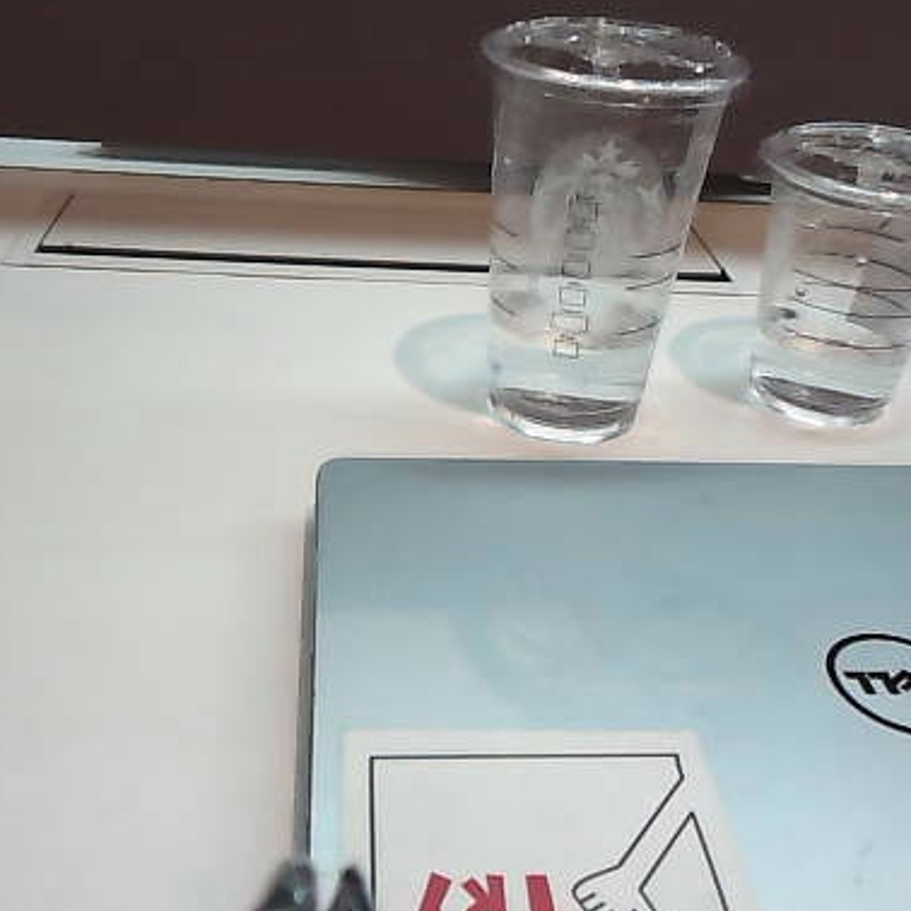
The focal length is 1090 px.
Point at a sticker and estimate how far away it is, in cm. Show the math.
Pixel: (562, 897)
Edge pixels: (371, 885), (745, 888)
Span in the image = sqrt((745 - 371)^2 + (888 - 885)^2) = 374 px
Actual span: about 8.2 cm
Depth = focal length * actual span / span in the image = 1090 * 8.2 / 374 = 23.9 cm
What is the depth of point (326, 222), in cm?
63.9
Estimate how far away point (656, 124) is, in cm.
37.0
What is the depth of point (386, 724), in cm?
27.6
